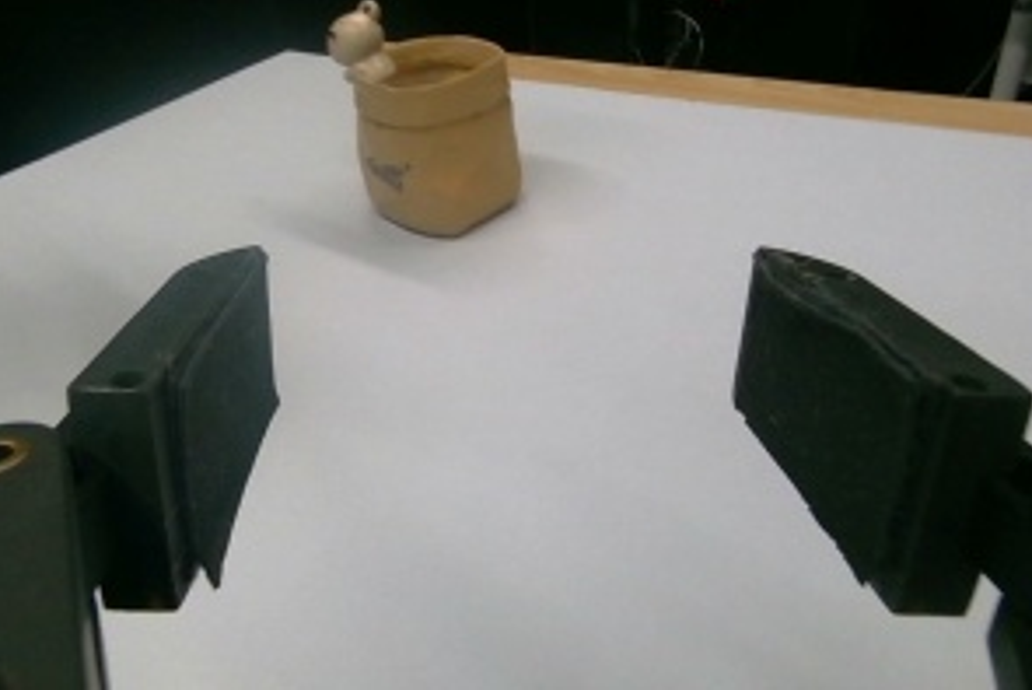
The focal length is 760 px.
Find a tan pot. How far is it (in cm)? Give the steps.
Pixel: (439, 141)
Edge pixels: (358, 148), (513, 126)
Apparent size = √((513 − 358)² + (148 − 126)²) = 157 px
Physical size ≈ 7.6 cm
Distance from the camera = focal length × physical size / apparent size = 760 × 7.6 / 157 = 36.8 cm
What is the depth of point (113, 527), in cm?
6.8
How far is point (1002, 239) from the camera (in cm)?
29.4
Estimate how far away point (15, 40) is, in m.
0.771
